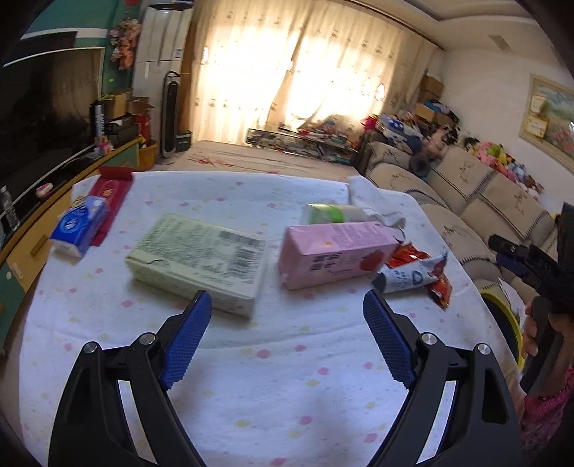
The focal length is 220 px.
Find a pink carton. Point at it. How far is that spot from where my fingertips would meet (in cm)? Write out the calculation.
Where the fingertips would meet: pixel (284, 294), depth ≈ 13.1 cm
Pink carton: pixel (333, 251), depth ≈ 18.6 cm
Forward = object depth - fingertip depth = 18.6 - 13.1 = 5.5 cm
Right of the fingertips ≈ 4.2 cm
Down from the fingertips ≈ -2.2 cm
Straight-line distance = √(forward² + right² + down²) = √(5.5² + 4.2² + (-2.2)²) = 7.3 cm
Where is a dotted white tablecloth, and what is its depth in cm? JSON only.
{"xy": [287, 359], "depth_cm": 14.7}
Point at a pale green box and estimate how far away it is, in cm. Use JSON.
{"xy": [197, 259], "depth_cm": 16.6}
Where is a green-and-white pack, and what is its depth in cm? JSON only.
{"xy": [326, 212], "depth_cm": 24.0}
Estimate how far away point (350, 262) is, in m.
0.21
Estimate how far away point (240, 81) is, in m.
2.09
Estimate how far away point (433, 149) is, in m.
1.83
